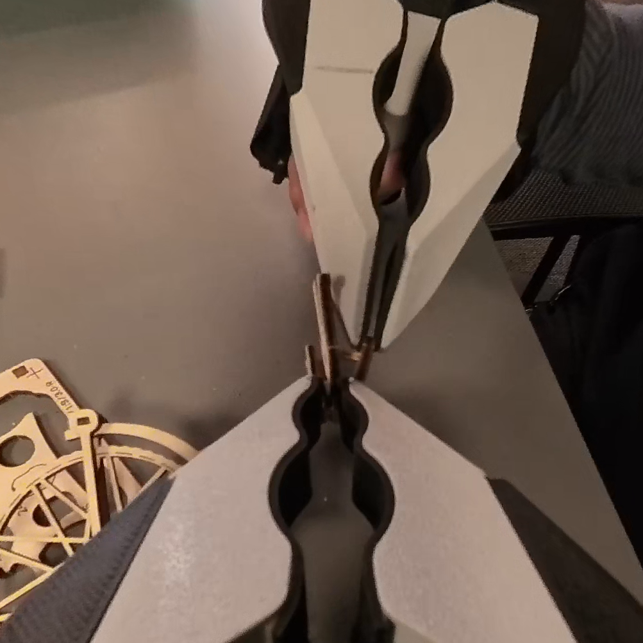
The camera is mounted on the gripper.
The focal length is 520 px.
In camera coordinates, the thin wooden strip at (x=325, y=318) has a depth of 14 centimeters.
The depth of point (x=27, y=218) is 24 centimeters.
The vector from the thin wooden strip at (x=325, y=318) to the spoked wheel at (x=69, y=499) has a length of 10 centimeters.
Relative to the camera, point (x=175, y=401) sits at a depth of 19 centimeters.
